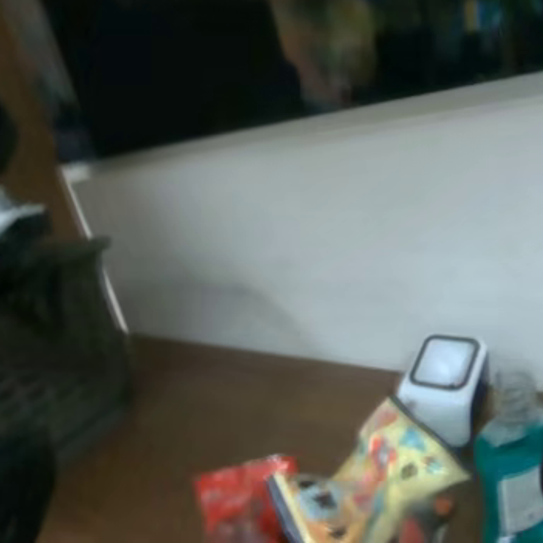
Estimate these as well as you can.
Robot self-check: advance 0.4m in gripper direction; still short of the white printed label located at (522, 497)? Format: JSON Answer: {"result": false}
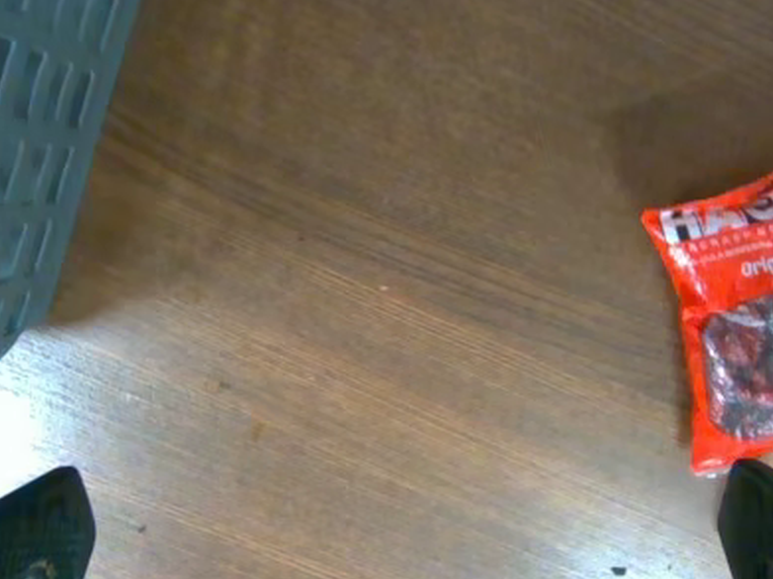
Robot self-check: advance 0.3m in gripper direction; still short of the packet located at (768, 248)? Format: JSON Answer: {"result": false}
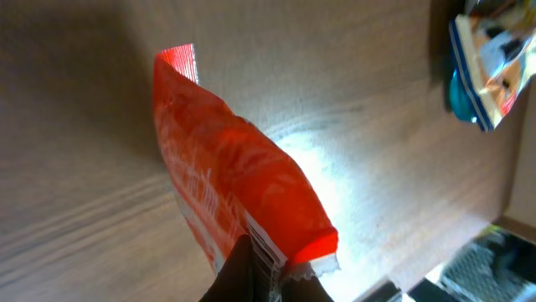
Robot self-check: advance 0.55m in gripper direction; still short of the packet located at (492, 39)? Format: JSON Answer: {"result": false}
